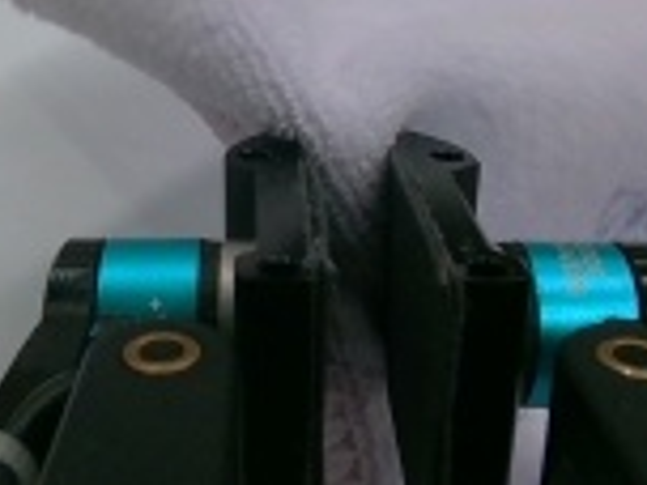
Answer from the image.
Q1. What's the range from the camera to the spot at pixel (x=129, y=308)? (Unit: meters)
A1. 0.08 m

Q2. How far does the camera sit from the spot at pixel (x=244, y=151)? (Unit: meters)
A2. 0.10 m

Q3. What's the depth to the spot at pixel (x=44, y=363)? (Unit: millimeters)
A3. 74 mm

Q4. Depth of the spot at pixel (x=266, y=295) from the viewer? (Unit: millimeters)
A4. 75 mm

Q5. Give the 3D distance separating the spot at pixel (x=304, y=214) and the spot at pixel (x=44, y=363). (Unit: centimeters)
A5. 3 cm

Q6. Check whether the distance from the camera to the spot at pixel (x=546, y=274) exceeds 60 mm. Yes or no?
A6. yes

